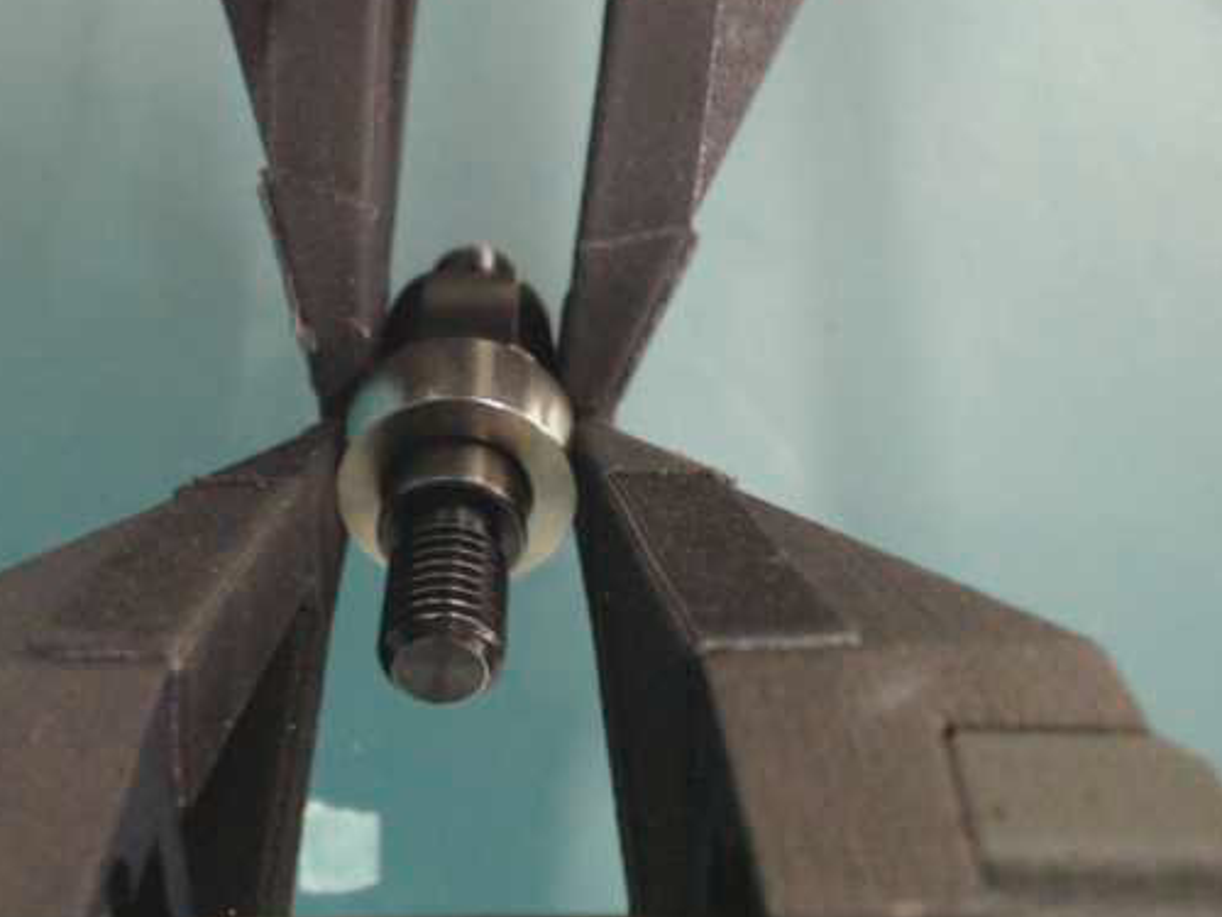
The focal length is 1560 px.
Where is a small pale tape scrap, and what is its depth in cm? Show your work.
Pixel: (338, 844)
Opposite edges: (336, 897), (347, 807)
Size in the image = √((347 − 336)² + (897 − 807)²) = 91 px
Real size ≈ 1.3 cm
Distance from the camera = focal length × real size / size in the image = 1560 × 1.3 / 91 = 22.3 cm
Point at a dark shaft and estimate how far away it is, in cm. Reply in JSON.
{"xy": [446, 597], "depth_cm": 15.2}
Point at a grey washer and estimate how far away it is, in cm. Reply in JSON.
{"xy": [460, 451], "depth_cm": 16.1}
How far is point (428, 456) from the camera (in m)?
0.161
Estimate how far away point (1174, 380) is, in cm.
29.6
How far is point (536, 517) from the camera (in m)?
0.166
